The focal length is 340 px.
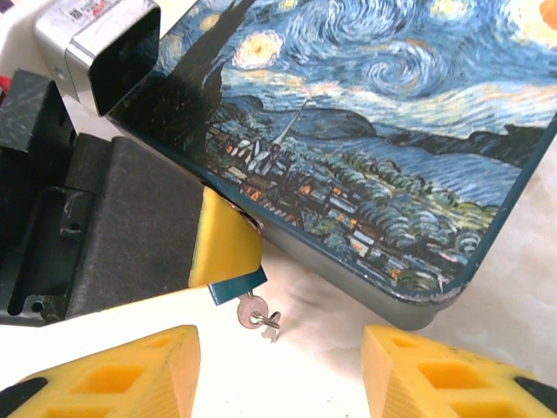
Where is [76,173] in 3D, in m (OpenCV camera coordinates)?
(-0.065, -0.013, 0.110)

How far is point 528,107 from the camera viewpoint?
105mm

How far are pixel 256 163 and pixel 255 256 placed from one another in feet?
0.126

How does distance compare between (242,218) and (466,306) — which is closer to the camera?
(242,218)

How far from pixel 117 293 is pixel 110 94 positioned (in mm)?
92

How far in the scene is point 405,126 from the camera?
0.115 m

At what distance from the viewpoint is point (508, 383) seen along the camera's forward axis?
2.44 inches

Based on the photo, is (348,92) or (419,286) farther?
(348,92)

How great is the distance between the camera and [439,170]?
0.346 feet

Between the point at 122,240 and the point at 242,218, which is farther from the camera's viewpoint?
the point at 242,218

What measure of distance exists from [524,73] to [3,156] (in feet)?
0.501

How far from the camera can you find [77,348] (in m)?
0.206

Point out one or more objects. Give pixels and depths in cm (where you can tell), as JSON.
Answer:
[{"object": "blue padlock", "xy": [234, 285], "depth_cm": 13.6}, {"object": "key", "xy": [259, 313]}, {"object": "starry-night tin", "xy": [374, 149], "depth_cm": 11.5}]

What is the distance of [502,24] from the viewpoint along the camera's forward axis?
0.393 ft

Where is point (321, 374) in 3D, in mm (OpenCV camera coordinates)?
(21, 80, 170)

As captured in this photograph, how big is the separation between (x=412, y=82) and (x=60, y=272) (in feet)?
0.439

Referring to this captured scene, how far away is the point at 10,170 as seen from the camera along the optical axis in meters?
0.086

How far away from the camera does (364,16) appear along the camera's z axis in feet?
0.465
